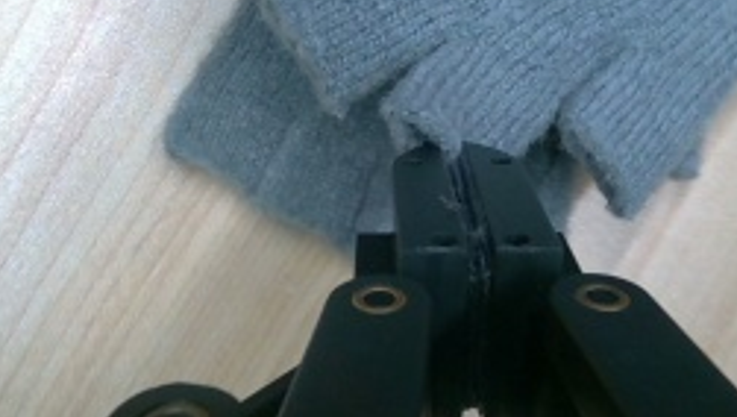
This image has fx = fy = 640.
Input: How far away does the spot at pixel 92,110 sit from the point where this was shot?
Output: About 14.2 centimetres
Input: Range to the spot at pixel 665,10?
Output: About 14.2 centimetres
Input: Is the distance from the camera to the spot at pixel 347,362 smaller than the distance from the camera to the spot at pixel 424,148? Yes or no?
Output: Yes
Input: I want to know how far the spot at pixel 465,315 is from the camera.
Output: About 8.3 centimetres
